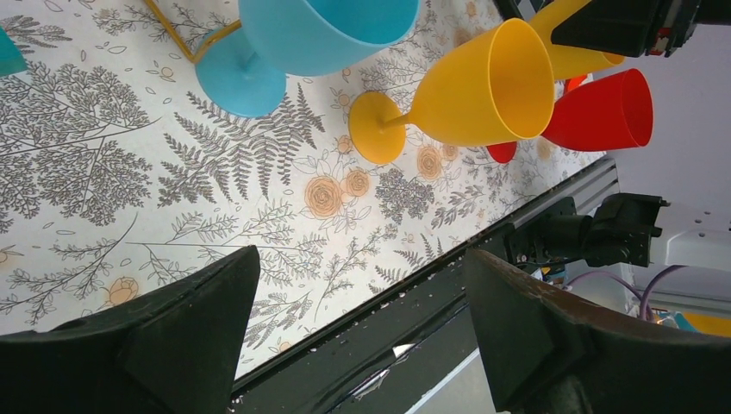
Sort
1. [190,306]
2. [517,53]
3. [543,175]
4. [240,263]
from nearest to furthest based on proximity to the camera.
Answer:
[190,306]
[240,263]
[517,53]
[543,175]

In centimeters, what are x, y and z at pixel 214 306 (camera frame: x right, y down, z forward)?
(-4.4, 2.7, 10.5)

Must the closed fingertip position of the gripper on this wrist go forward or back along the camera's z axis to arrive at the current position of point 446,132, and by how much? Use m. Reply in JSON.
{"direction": "forward", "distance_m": 0.134}

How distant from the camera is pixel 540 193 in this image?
1.890 ft

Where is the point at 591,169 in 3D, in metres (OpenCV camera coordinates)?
(0.426, -0.079, 0.697)

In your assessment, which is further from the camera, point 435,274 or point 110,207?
point 435,274

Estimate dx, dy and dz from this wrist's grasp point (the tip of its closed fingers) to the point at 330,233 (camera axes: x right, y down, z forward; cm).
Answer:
(-3.3, 0.2, 20.3)

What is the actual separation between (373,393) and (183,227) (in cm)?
24.3

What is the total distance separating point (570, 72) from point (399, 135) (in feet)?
0.607

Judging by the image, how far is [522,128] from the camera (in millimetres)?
280

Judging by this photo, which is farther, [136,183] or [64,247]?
[136,183]

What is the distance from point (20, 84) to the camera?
226 millimetres

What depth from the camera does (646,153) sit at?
2.311ft

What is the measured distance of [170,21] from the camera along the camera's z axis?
275 millimetres

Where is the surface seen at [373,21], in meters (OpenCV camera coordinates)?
(0.004, -0.112, 0.217)

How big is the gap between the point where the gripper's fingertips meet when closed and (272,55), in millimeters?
131

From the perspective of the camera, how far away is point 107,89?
25.1cm

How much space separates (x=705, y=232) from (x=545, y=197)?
212 millimetres

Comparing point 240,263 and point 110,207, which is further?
point 110,207

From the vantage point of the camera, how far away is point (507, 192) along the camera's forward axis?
0.523 m

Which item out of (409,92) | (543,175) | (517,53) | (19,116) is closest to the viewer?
(19,116)

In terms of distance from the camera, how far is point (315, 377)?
0.336 meters

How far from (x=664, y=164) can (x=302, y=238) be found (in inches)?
28.37

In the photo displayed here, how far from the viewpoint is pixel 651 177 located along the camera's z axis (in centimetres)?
71.2

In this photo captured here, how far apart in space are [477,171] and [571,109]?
0.127m

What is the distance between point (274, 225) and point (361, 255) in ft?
0.316

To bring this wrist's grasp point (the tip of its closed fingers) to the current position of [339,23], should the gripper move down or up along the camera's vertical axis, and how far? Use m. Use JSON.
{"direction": "up", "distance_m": 0.138}
